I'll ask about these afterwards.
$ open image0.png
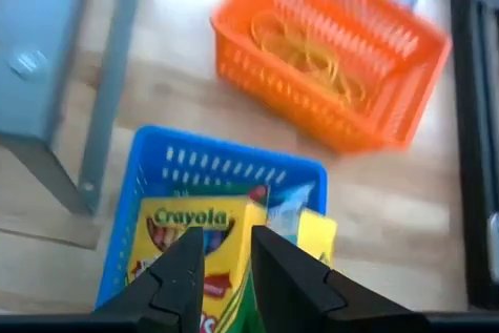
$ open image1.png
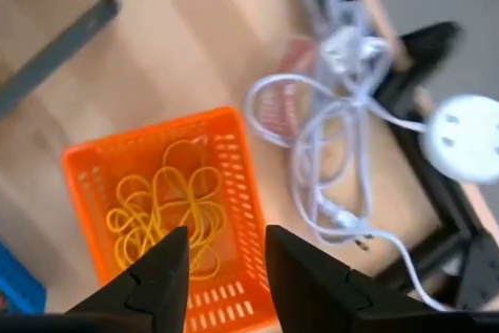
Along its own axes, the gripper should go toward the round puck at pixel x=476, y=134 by 197 millimetres to the right and 3 millimetres up.
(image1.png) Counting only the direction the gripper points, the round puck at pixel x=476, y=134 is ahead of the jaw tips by 159 millimetres.
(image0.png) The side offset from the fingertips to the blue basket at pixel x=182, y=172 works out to 23 millimetres to the left.
